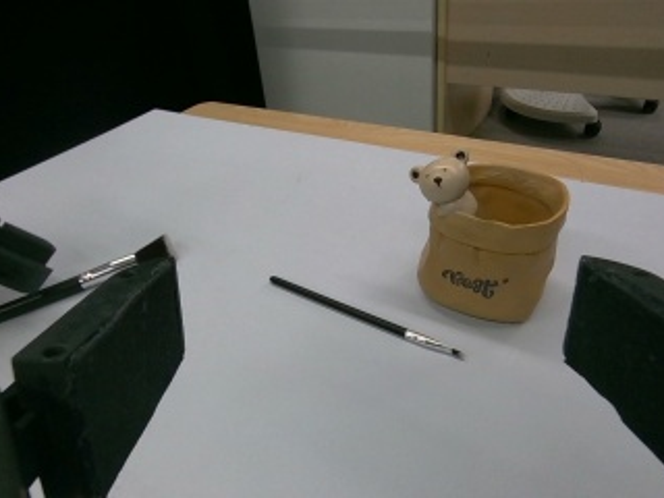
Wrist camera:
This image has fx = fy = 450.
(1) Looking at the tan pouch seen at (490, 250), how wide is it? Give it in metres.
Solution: Approx. 0.073 m.
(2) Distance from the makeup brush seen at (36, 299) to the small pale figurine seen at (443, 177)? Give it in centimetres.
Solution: Approx. 31.7 cm.
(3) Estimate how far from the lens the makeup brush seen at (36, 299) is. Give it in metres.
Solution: Approx. 0.348 m.
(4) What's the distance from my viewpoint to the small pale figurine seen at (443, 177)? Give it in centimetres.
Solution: Approx. 24.4 cm.
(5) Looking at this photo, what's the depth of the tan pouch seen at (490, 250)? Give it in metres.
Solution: Approx. 0.250 m.
